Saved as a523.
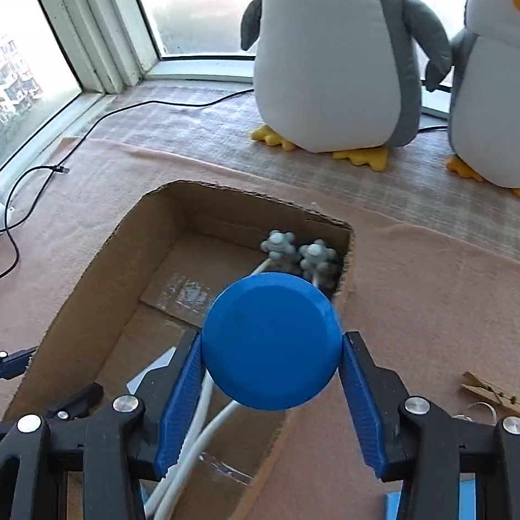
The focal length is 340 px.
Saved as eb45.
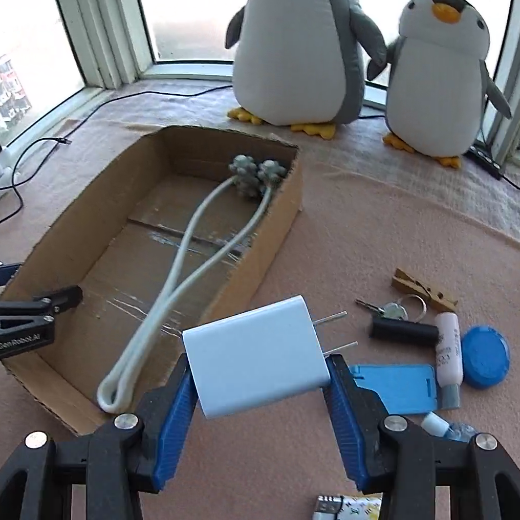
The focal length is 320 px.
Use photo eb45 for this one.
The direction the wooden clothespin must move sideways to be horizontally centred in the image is left.
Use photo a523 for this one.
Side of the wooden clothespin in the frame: right.
